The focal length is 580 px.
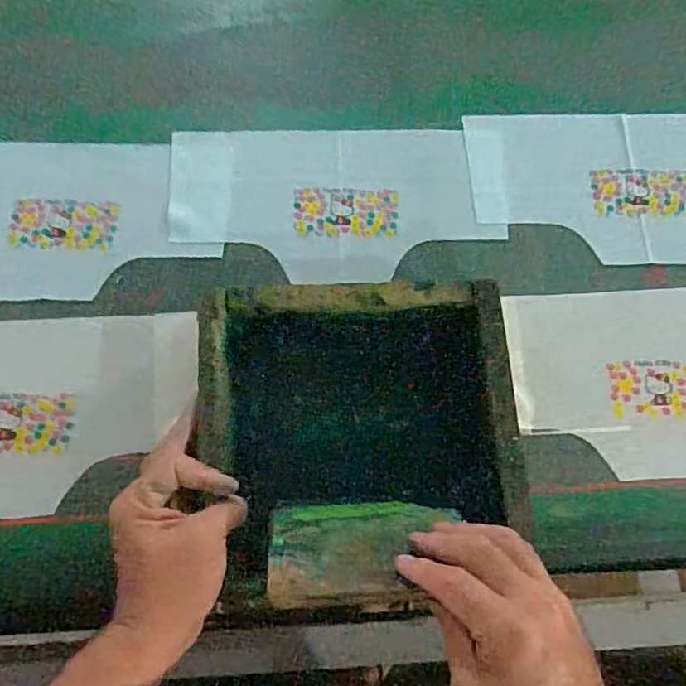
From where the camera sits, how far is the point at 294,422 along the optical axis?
18.84 inches

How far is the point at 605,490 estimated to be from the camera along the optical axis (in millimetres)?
487

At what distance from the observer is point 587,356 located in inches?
20.64

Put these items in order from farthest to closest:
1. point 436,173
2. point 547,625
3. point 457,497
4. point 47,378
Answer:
point 436,173 → point 47,378 → point 457,497 → point 547,625

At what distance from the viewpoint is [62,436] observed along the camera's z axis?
1.619 feet

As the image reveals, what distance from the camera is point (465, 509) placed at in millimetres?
454

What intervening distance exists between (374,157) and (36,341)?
0.366 m

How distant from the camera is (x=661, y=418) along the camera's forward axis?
1.656 feet

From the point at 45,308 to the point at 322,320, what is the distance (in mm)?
262

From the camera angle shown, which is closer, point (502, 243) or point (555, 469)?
point (555, 469)

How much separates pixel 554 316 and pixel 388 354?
16.3 centimetres

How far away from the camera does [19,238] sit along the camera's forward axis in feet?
1.812

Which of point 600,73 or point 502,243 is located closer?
point 502,243

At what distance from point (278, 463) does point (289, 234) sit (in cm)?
21.9

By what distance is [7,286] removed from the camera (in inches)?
21.37

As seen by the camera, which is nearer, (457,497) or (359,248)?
(457,497)

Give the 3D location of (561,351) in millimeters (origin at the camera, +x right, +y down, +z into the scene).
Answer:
(197, 8, 523)

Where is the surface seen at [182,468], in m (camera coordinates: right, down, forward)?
(-0.112, 0.088, 0.406)

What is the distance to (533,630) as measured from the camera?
1.047 feet

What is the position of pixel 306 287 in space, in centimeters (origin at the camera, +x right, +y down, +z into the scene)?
(-3.1, -4.7, 49.1)

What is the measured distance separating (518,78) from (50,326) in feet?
2.452

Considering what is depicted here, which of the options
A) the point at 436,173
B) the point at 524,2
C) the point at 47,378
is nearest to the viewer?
the point at 47,378

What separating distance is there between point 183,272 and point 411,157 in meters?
0.254
